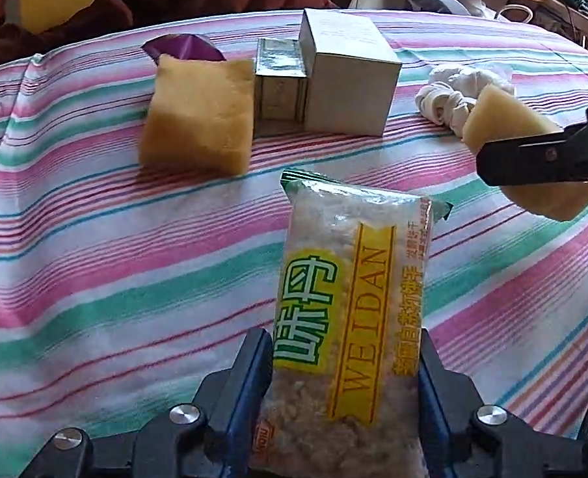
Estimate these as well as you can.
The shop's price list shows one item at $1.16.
Q: Where along the depth axis is point (x=165, y=423), counting from the camera?
A: about 7.5 cm
Q: The snack packet at pixel (x=351, y=337) vs point (x=181, y=449), which is nearer the lens?
A: point (x=181, y=449)
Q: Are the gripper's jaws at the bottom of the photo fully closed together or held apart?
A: Held apart, partly open
Q: What's the as-the-crow-flies distance from the snack packet at pixel (x=351, y=337) to point (x=8, y=322)?
A: about 13.7 cm
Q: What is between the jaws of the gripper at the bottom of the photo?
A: A clear packet with yellow labels
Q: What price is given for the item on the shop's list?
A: $1.16
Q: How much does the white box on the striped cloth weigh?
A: Can't tell from the photo
